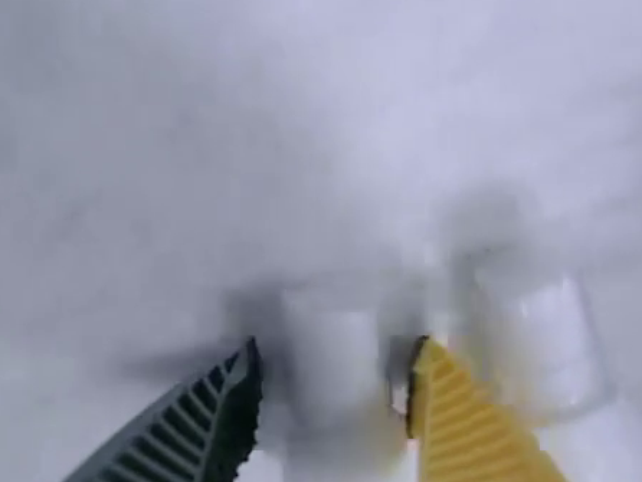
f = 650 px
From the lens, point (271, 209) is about 11.8 cm away.
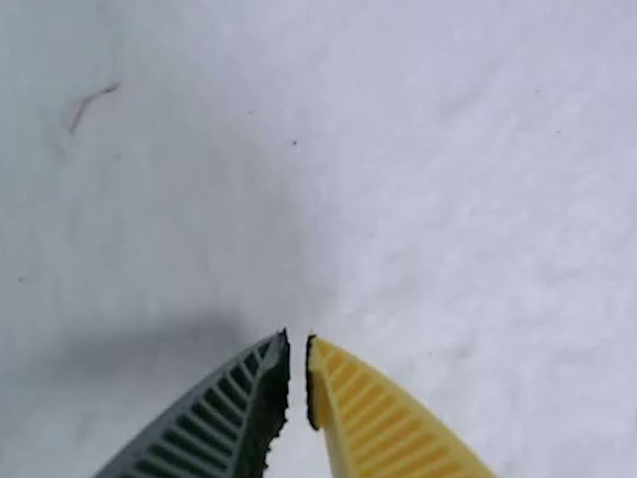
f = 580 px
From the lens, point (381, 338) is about 14.4 cm away.
